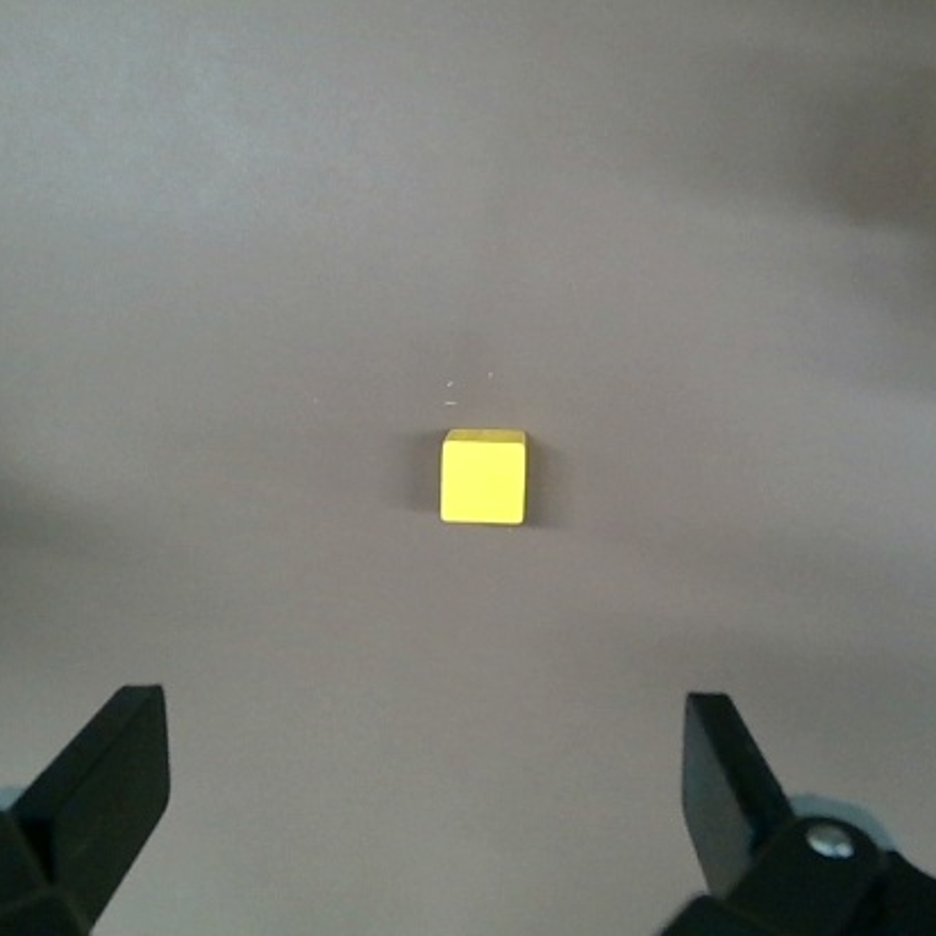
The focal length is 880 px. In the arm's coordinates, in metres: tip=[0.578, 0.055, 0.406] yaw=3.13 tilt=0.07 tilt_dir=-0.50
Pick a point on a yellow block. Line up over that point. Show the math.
Yellow block: pixel (487, 478)
Going straight down, the gripper lands at: (504, 442)
Offset right in the picture ≈ -0.011 m
Offset up in the picture ≈ -0.021 m
Picture right, in the arm's axes = (cos(yaw), sin(yaw)) = (cos(3.13), sin(3.13)) = (-1.000, 0.012)
Picture up, in the arm's axes = (-sin(yaw), cos(yaw)) = (-0.012, -1.000)
Move = offset right × picture right + offset up × picture up = -0.011 × (-1.000, 0.012) + (-0.021) × (-0.012, -1.000) = (0.011, 0.021) m
Target = tip + move = (0.578, 0.055) + (0.011, 0.021) = (0.589, 0.076) m
Distance to move = √(0.011² + 0.021²) = 0.024 m
Lined up before the move (within 0.02 m)? 0.024 ≥ 0.02, so no
